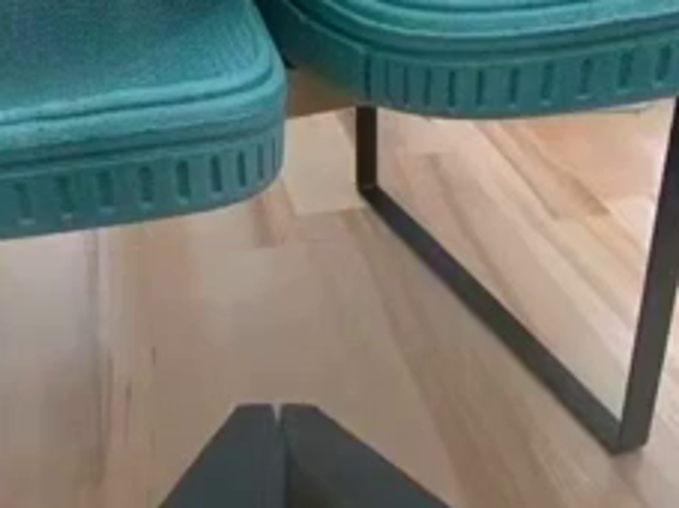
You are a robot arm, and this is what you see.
Prompt: So how far away from us is the point at 405,461 in this picture? I need it in metres.
Response: 0.315

Prompt: Give the depth of the point at 273,210 relative to the camera. I need it in metres.
Response: 0.463

Prompt: Would the point at 180,237 be farther from the viewpoint than the point at 498,479?
Response: yes

Prompt: Which is at less depth: the point at 195,345 or the point at 249,464?
Response: point at 249,464

Prompt: Tell me the distance from the camera to the point at 97,28. I need it in metres.
Response: 0.154

